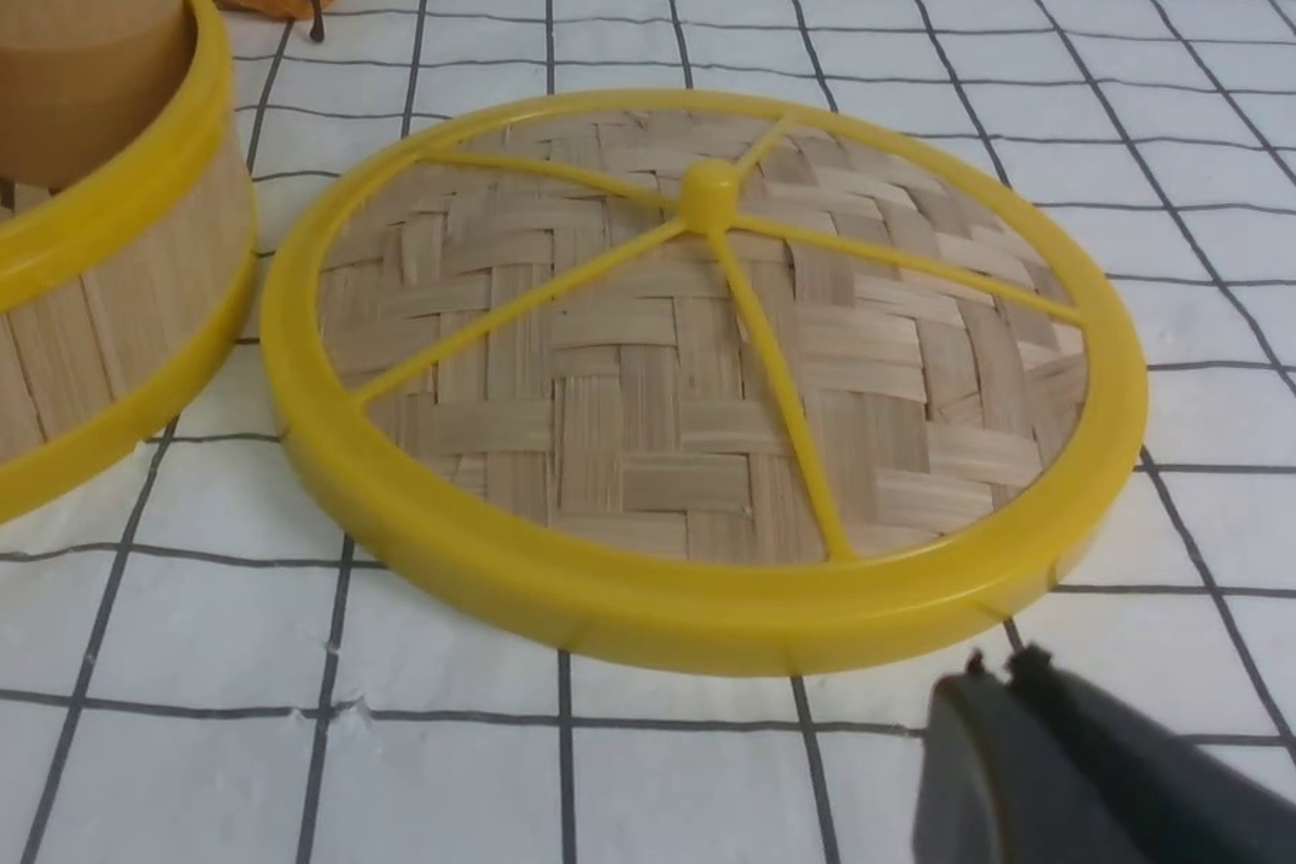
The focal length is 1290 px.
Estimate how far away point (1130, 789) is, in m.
0.104
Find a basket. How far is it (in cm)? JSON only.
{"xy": [706, 368], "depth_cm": 29.6}
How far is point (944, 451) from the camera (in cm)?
28.9
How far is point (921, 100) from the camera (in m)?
0.457
